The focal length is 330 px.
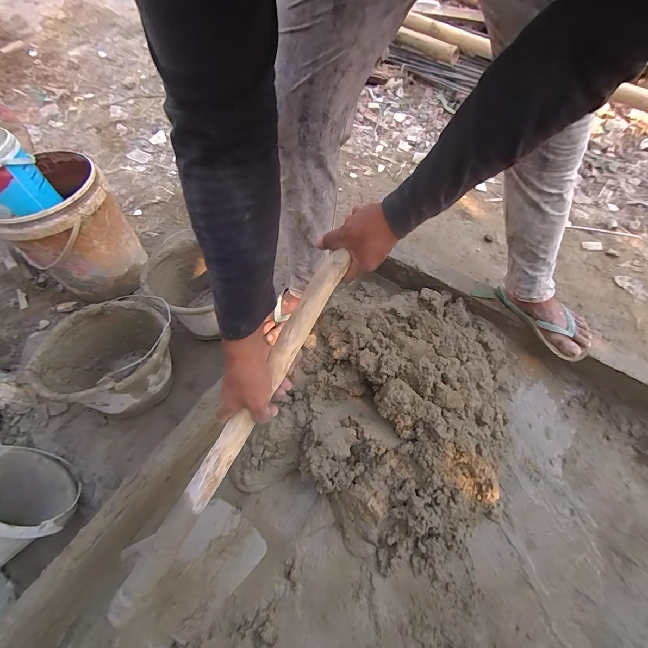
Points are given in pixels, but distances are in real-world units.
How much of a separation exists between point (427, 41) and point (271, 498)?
79.58 inches

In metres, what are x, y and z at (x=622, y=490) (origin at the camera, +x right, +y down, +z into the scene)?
(0.726, 0.405, 0.799)

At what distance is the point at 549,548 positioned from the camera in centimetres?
77.0

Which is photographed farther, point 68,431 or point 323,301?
point 68,431

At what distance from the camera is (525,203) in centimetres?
68.1

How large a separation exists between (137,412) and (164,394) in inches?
3.18

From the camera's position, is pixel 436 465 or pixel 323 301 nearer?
pixel 323 301

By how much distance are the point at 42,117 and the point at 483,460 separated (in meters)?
2.44

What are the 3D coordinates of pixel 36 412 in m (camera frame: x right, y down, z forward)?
(-0.801, 0.247, 0.913)

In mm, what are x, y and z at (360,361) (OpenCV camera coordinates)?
(89, 91, 792)

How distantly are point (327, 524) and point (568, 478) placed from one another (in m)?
0.61

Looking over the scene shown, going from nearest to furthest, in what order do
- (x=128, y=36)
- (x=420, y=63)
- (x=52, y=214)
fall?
(x=52, y=214), (x=420, y=63), (x=128, y=36)

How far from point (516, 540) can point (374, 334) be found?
0.59m

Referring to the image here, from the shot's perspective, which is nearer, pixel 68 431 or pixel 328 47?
pixel 328 47

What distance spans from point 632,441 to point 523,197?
2.329ft

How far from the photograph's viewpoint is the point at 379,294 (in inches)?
41.03

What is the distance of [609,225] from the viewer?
1.23 m

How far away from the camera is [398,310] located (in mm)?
936

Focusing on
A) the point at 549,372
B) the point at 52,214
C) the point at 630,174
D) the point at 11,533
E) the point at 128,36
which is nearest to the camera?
the point at 11,533

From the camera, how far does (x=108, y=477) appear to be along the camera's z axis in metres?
0.85

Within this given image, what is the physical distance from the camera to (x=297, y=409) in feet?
2.70

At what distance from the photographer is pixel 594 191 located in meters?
1.30

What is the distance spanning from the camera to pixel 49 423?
0.90 metres
